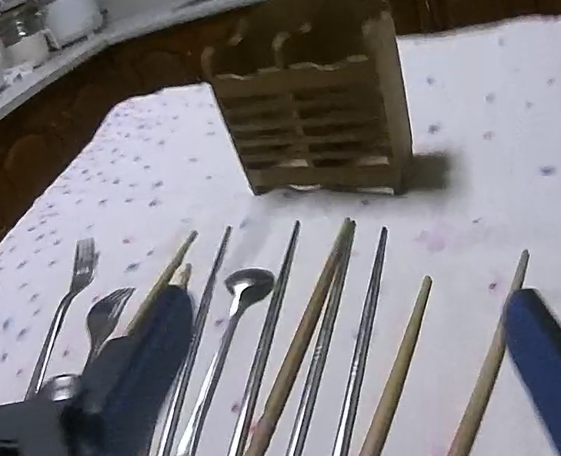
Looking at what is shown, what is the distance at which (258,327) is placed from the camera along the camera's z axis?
0.303 metres

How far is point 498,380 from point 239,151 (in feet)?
0.935

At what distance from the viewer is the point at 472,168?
1.191 ft

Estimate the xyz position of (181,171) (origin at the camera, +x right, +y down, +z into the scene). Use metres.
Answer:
(-0.112, -0.061, 0.521)

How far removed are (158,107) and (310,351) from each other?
1.825 ft

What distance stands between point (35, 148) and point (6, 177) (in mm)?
145

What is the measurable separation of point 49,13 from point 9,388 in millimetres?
1778

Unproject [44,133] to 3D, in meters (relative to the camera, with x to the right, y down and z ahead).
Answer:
(-0.733, -0.261, 1.304)

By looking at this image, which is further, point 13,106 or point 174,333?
point 13,106

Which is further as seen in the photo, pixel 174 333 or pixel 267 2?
pixel 267 2

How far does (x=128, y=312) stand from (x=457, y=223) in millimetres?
254

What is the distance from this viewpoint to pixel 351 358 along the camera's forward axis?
0.858 feet

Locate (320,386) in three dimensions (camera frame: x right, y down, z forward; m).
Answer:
(0.020, 0.088, 0.254)

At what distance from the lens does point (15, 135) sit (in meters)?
1.200

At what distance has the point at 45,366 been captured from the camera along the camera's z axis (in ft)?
1.083

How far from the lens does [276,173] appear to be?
413mm

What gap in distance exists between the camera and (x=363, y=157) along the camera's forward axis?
1.206 feet

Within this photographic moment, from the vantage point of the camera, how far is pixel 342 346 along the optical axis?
0.271 meters

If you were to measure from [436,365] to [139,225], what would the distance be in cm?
31.6

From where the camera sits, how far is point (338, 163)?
38.1 centimetres

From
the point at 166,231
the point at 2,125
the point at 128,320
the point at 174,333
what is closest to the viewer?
the point at 174,333

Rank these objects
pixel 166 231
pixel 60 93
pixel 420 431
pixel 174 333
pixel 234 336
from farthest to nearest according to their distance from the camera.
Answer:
pixel 60 93 → pixel 166 231 → pixel 234 336 → pixel 420 431 → pixel 174 333

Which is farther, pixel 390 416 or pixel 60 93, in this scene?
pixel 60 93
